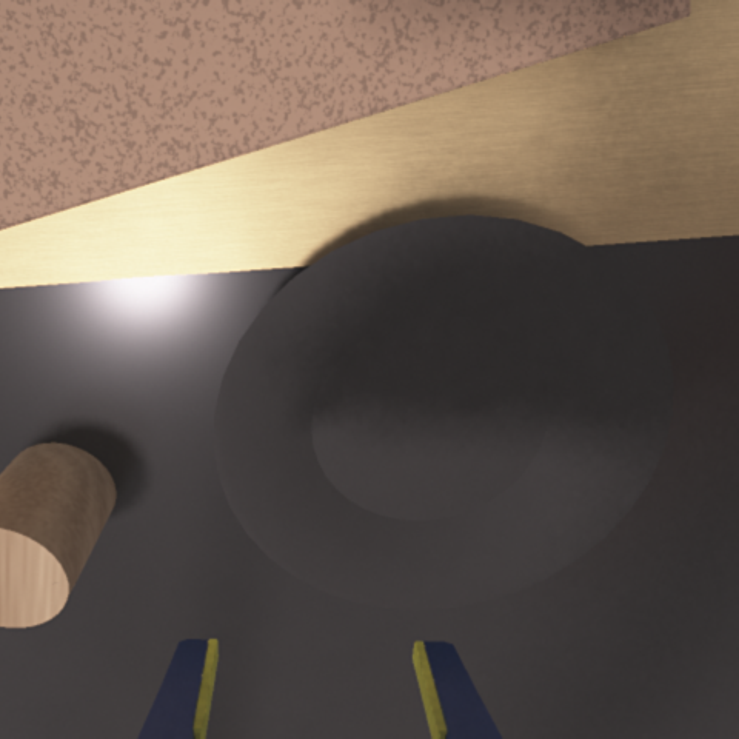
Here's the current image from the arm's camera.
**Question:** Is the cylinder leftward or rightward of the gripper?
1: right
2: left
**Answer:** 2

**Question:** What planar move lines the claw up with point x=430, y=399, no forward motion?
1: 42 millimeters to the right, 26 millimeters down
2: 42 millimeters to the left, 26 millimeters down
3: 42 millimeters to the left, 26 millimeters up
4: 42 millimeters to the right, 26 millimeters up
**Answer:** 4

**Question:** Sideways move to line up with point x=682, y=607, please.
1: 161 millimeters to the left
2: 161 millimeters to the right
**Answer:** 2

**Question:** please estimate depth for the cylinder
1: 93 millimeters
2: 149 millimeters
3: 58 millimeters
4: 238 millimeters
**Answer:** 2

